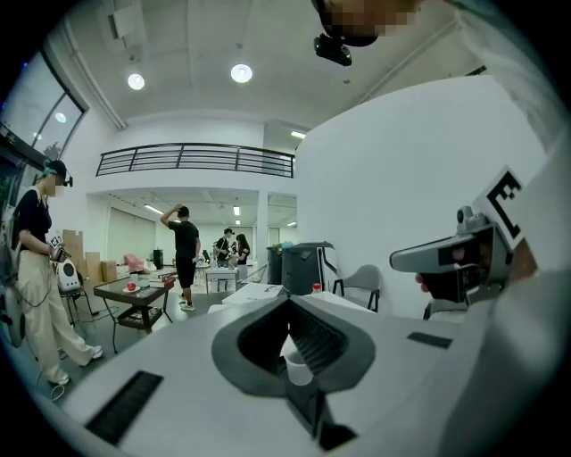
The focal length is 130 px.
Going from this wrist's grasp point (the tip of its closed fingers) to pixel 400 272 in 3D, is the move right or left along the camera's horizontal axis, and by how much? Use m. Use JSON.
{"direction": "right", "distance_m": 1.114}

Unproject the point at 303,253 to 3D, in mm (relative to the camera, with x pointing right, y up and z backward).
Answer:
(223, -291, -1545)

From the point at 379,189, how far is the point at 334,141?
1271 mm

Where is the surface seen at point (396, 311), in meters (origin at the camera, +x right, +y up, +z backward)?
(1.124, -0.825, -0.985)

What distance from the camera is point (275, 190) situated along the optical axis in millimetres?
3230

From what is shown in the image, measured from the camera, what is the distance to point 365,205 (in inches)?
57.73

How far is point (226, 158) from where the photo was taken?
10.024 feet

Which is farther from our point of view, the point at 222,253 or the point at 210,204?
the point at 210,204

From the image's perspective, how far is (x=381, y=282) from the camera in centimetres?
113.9

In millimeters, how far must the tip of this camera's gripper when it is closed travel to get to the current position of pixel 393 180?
1592

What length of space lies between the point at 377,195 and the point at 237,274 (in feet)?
9.65

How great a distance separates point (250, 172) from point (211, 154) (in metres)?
1.17

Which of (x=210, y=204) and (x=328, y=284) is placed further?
(x=210, y=204)

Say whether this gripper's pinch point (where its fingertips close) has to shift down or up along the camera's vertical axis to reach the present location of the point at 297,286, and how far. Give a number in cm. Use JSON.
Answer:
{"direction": "down", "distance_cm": 63.0}

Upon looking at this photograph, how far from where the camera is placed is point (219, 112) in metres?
3.00

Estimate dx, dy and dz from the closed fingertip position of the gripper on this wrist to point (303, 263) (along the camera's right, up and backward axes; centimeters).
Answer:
(21.4, -35.1, -141.6)

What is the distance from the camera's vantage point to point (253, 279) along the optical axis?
2130 mm

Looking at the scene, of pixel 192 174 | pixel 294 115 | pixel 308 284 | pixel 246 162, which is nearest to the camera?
pixel 308 284

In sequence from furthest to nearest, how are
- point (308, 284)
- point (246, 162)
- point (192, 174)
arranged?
point (246, 162) → point (192, 174) → point (308, 284)

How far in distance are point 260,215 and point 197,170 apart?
1.91 m

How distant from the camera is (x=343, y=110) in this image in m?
3.76

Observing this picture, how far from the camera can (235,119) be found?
3.38 meters

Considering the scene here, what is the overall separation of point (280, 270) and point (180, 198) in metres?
3.62

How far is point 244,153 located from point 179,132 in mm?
2141

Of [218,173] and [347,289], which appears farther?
[218,173]

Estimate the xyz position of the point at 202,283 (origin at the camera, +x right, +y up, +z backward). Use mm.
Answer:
(-2924, -1943, -4165)

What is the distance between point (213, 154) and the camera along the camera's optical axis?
2971mm
